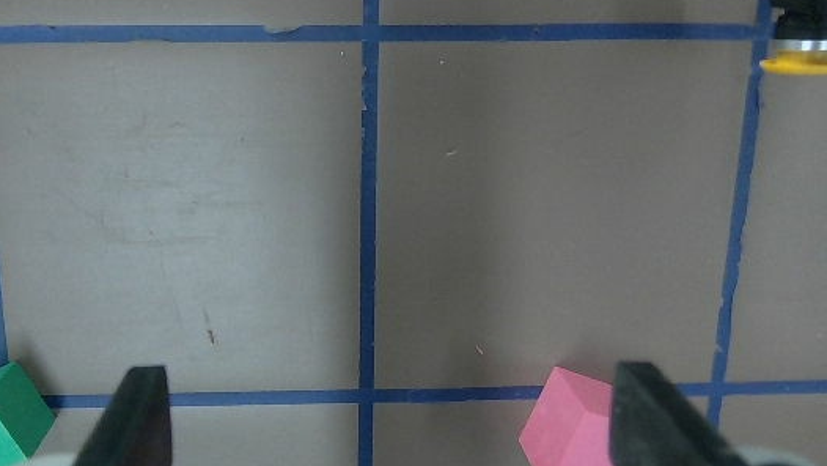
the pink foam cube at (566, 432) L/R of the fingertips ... Right
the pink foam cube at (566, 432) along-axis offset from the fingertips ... 26.3 cm
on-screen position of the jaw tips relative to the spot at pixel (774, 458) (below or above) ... Above
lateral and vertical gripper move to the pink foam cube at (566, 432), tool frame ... Right: 12.2 cm and down: 15.8 cm
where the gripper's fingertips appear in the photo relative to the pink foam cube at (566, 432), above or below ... Above
